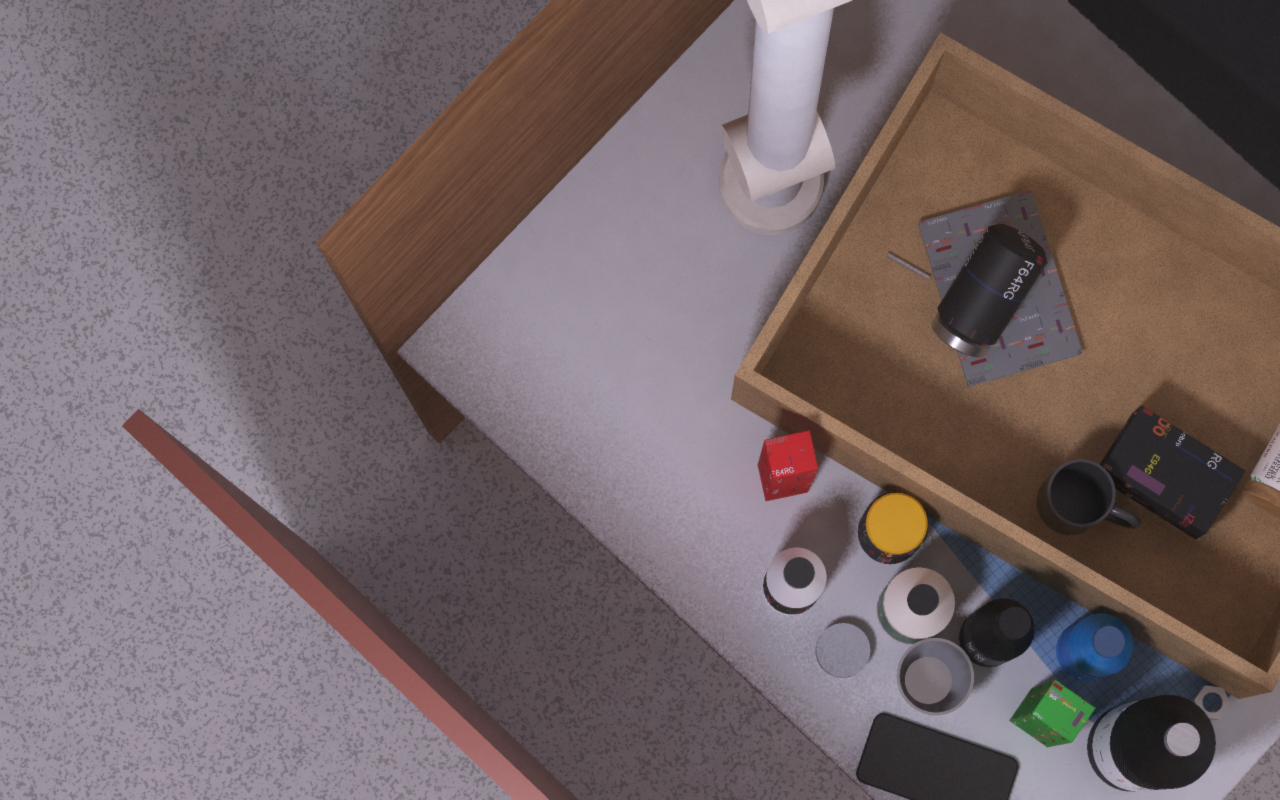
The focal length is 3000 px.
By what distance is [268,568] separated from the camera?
12.405 feet

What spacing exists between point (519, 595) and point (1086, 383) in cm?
95.5

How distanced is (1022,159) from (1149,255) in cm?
16.5

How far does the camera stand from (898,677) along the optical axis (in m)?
2.970

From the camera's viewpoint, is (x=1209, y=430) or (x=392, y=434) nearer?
(x=1209, y=430)

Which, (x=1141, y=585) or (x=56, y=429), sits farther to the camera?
(x=56, y=429)

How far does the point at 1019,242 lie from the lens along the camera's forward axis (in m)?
3.003

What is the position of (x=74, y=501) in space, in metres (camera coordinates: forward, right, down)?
(3.795, -0.716, 0.128)

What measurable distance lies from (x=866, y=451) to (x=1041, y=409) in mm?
262

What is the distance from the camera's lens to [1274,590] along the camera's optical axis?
120.42 inches

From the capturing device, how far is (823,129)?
9.543 feet

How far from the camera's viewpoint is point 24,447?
3.805 metres

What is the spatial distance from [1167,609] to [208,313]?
137.2 centimetres

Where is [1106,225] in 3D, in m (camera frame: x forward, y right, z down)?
(3.113, 0.484, -0.181)

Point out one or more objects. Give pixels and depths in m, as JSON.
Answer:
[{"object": "jar", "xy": [988, 290], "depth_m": 3.000}]

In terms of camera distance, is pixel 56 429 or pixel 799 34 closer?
pixel 799 34

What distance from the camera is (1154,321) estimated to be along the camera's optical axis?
3099 mm

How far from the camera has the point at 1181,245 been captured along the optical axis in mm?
3109
